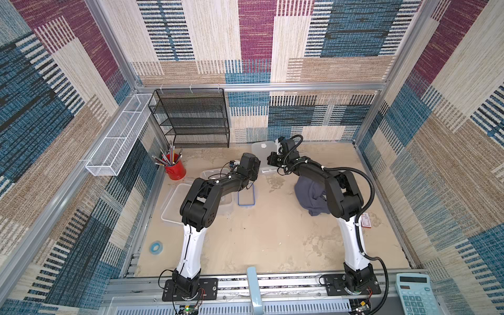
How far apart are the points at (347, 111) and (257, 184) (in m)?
0.641
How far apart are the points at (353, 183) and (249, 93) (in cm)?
65.6
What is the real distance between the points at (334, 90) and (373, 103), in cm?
23.3
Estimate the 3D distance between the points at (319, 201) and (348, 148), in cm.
49.7
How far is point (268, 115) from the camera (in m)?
1.119
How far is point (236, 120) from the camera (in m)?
1.136
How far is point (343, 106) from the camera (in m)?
1.084
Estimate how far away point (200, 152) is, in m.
1.195
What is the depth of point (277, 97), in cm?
103.1
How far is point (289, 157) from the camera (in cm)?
84.6
